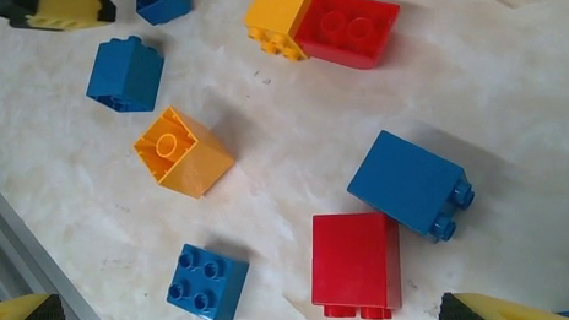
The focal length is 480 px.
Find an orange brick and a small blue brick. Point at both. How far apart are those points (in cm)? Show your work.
Orange brick: pixel (183, 152), depth ≈ 25.4 cm
Small blue brick: pixel (207, 282), depth ≈ 24.4 cm
Offset across the image ≈ 6.7 cm
Depth offset = 25.4 − 24.4 = 1.0 cm
Total distance = √(offset across the image² + depth offset²) = √(6.7² + 1.0²) = 6.8 cm
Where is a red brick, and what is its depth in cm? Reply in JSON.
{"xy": [355, 264], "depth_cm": 20.0}
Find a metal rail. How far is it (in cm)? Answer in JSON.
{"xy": [5, 242], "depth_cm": 36.2}
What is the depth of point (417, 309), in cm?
21.2
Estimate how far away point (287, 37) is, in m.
0.258
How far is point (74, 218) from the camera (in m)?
0.326
